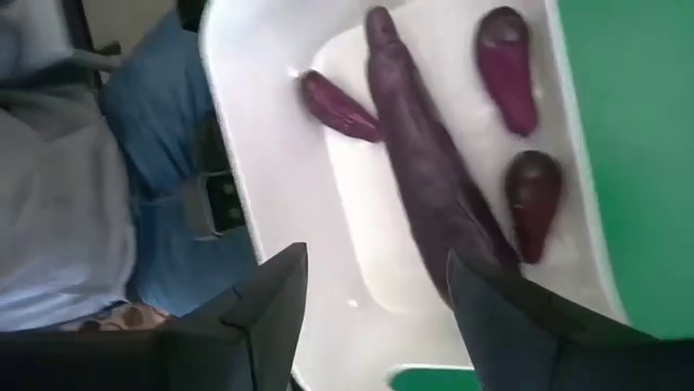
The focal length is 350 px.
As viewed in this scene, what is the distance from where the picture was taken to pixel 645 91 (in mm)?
153

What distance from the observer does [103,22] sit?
4.841ft

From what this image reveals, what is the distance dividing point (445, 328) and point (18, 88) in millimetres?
731

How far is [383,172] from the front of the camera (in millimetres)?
213

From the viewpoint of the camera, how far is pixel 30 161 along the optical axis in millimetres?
489

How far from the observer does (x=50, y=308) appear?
1.758ft

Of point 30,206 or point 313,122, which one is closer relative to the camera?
point 313,122

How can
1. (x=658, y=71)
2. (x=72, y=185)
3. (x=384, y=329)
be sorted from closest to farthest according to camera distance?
(x=658, y=71), (x=384, y=329), (x=72, y=185)

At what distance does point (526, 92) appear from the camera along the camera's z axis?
161mm

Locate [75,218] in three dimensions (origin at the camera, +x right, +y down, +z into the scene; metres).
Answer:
(-0.412, 0.033, 0.525)

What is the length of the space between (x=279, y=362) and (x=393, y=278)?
0.15m

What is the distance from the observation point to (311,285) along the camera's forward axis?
7.35 inches

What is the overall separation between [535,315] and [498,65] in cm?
12.8

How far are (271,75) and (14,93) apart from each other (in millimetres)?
605

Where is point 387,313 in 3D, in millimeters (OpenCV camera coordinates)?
(24, 72, 218)

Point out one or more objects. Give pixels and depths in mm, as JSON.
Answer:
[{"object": "longest", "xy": [428, 175], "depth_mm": 166}]

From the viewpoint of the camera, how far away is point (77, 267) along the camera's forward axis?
534 millimetres

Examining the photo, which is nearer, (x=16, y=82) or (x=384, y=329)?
(x=384, y=329)
